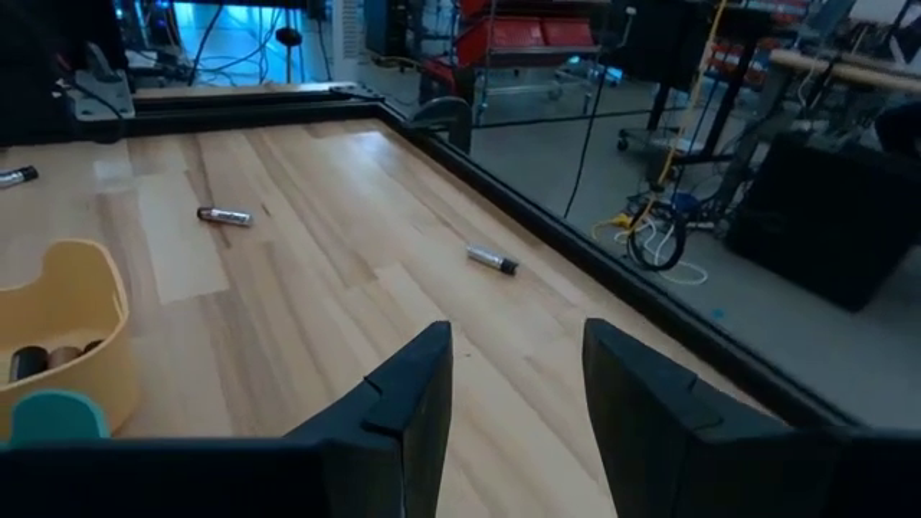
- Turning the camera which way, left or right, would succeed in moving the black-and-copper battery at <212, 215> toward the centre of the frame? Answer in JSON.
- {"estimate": "left"}
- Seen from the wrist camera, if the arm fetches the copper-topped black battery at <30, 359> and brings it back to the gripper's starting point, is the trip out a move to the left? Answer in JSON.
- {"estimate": "yes"}
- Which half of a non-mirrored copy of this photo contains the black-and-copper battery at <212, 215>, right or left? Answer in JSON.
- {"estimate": "left"}
